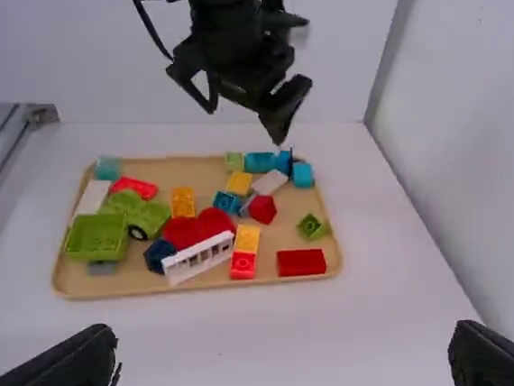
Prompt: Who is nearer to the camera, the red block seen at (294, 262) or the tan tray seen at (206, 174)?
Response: red block

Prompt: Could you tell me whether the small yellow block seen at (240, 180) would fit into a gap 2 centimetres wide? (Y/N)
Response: N.

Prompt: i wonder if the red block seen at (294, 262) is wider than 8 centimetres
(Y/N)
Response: N.

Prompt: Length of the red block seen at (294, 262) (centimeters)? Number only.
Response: 6.5

